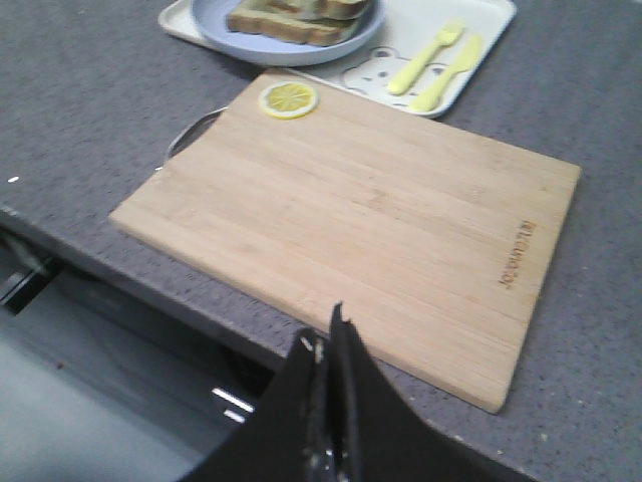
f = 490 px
Q1. What's the distance from my viewpoint to the spot at column 592, row 52? Answer in millimeters. Return JSON.
A1. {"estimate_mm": 578}

Q2. If I drew a straight line from the spot at column 422, row 299 to the cutting board at column 362, row 217, how long would it be? Answer in millimeters. Return JSON.
A2. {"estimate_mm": 86}

Q3. Between the cutting board at column 362, row 217 and the spot at column 587, row 386, what's closest to the camera? Return JSON.
A3. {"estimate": "spot at column 587, row 386"}

Q4. How much distance separates the camera from the spot at column 562, row 16? Answer in millimeters. Return JSON.
A4. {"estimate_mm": 629}

Q5. Measured from the camera, is the spot at column 422, row 299 farther than the spot at column 21, row 82? Return JSON.
A5. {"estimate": false}

Q6. Tell me how far into the scene the spot at column 432, row 302 sits, measured from the camera. Answer in millimeters. Return JSON.
A6. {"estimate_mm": 353}

Q7. Let me know the depth of the spot at column 427, row 191. Answer in millimeters. Return JSON.
A7. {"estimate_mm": 420}

